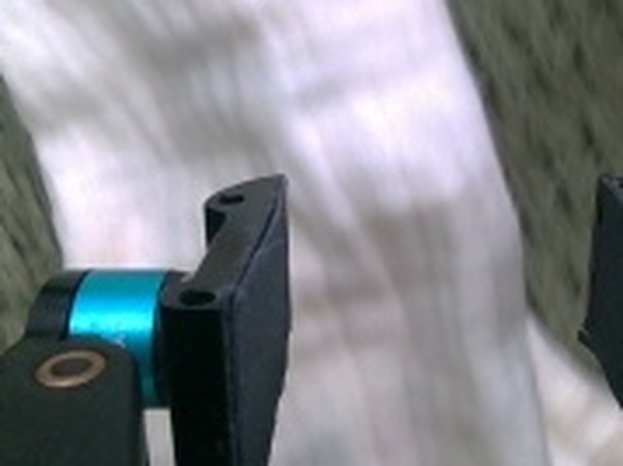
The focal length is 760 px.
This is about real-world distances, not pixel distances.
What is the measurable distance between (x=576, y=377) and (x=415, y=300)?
3.7 cm

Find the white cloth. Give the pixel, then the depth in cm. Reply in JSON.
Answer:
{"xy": [290, 99], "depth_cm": 13.3}

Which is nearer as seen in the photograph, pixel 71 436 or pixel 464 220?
pixel 71 436

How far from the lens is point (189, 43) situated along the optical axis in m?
0.131

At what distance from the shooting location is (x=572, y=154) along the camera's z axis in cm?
14.6

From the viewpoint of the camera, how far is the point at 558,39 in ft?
0.472

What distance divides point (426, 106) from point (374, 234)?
0.083 ft

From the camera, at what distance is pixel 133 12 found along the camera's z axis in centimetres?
13.0

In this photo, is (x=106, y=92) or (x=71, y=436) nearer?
(x=71, y=436)

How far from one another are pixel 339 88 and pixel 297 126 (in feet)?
0.033

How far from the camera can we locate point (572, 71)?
0.145 meters

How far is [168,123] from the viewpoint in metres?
0.137

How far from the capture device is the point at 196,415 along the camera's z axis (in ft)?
0.249

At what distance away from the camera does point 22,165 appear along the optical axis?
14.6 centimetres

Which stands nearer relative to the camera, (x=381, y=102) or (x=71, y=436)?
(x=71, y=436)

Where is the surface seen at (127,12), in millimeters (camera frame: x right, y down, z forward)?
(-31, -38, 130)

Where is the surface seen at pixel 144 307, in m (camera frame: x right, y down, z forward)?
(-0.017, 0.008, 0.080)
